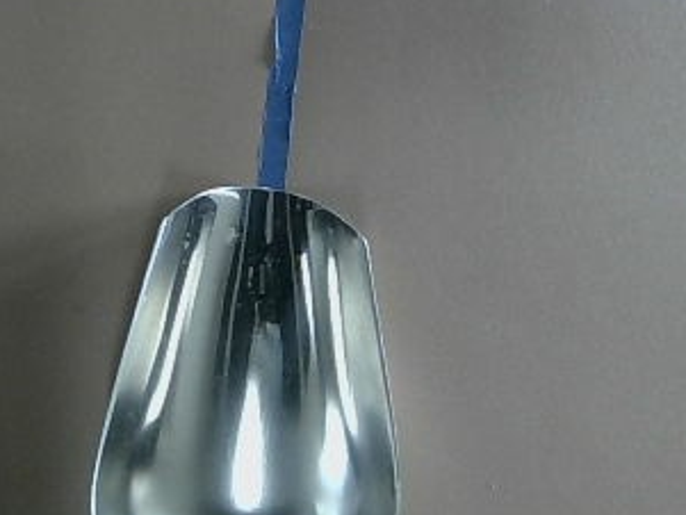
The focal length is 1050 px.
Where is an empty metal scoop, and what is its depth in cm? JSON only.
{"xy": [249, 459], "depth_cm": 35.2}
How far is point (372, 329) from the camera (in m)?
0.368
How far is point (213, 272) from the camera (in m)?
0.363
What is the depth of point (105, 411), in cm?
37.3
